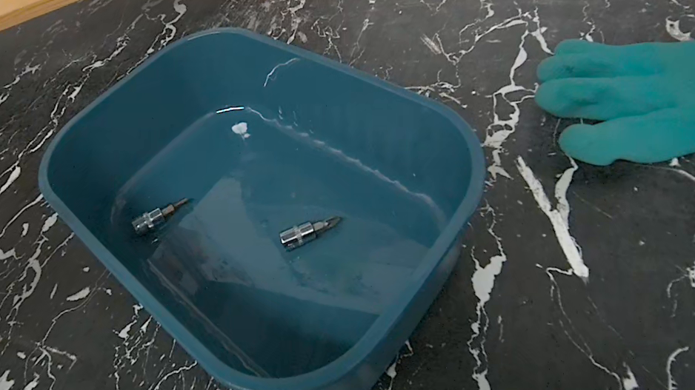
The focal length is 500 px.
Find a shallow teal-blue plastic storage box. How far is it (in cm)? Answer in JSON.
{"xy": [241, 124], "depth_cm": 38.2}
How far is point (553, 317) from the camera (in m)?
0.24
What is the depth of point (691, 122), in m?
0.28
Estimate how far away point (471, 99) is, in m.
0.35
